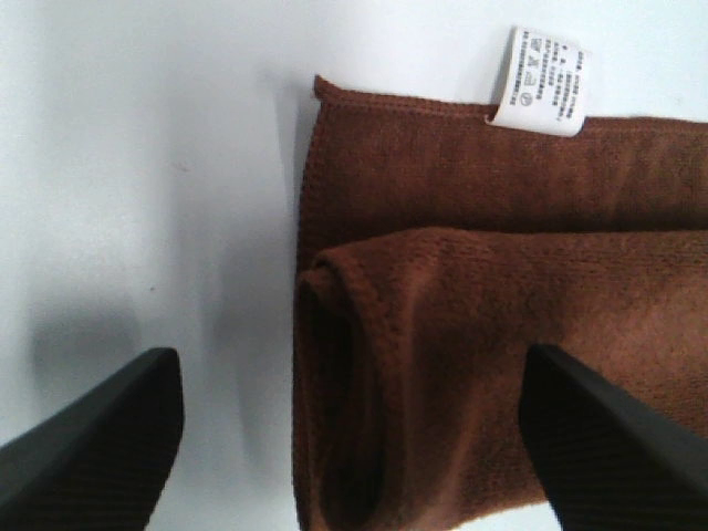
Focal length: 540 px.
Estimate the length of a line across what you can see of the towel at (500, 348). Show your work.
Physical span ≈ 10.2 cm
Endpoints: (500, 128), (500, 509)
Span in pixels = 509 − 128 = 381 px
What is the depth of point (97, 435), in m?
0.083
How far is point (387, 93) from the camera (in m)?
0.152
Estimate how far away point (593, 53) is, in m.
0.171
